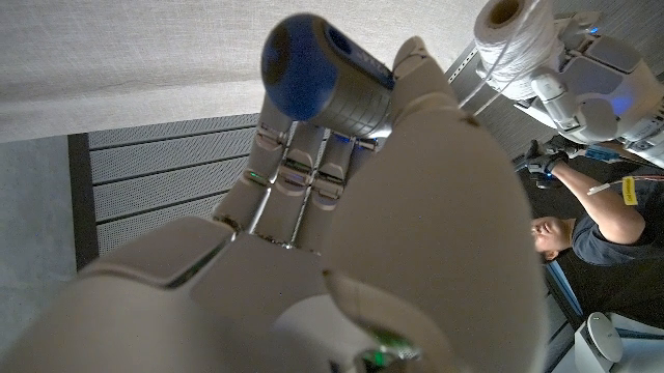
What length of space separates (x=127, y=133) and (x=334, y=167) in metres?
1.732

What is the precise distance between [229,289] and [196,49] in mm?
618

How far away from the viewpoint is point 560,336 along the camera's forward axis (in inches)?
70.20

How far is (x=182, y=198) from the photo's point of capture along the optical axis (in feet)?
4.246

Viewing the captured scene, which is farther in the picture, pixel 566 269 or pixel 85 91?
pixel 566 269

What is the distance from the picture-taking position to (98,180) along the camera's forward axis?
1.196m

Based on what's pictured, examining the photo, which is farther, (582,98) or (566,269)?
(566,269)

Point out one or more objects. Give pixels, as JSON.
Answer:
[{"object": "spool", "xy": [514, 36]}, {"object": "person", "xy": [597, 222]}]

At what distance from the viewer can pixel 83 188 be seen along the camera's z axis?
1159 millimetres

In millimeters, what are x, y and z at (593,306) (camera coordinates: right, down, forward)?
(1834, 734, 1639)

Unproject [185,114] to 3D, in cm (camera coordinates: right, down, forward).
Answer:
(-41.8, -20.6, 63.8)

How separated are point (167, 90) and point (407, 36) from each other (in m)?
0.686

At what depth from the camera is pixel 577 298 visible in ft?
5.644

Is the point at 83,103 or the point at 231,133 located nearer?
the point at 83,103

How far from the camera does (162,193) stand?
1.271 m

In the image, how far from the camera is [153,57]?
1.598 ft

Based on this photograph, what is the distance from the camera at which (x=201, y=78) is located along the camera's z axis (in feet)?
1.864
